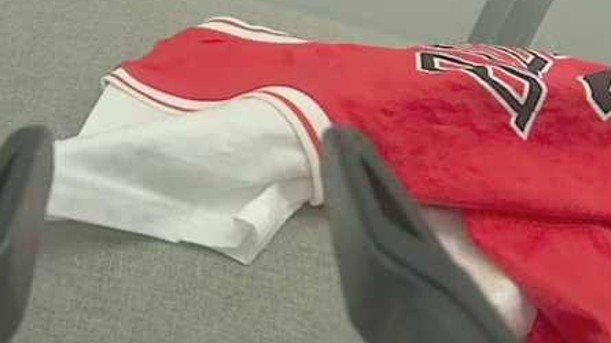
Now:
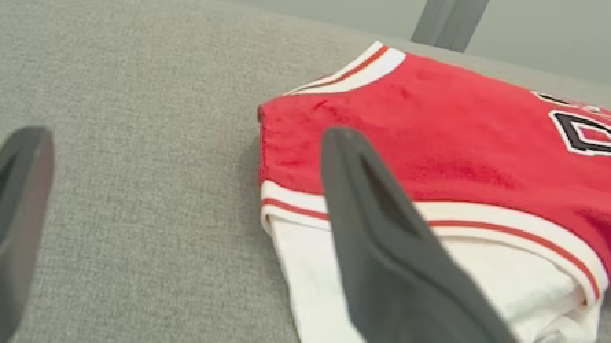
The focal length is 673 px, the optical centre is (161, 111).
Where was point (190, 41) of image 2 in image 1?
hidden
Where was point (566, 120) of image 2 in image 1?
moved
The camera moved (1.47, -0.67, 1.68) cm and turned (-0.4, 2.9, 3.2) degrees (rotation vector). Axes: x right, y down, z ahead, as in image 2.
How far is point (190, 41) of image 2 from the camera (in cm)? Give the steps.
Match in image 1: hidden, so can't triangulate
Estimated depth ~ 42.8 cm
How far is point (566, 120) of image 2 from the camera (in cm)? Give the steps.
Match in image 1: it moved, so can't triangulate
Estimated depth ~ 30.5 cm
